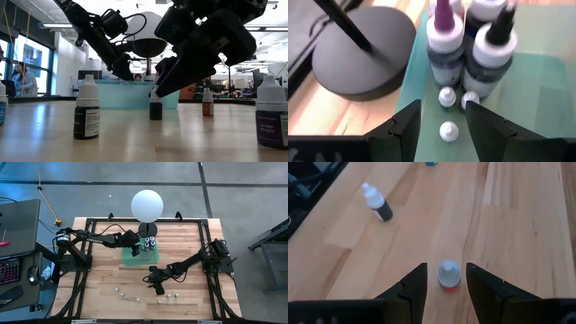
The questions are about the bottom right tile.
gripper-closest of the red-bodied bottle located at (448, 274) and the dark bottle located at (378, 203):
the red-bodied bottle
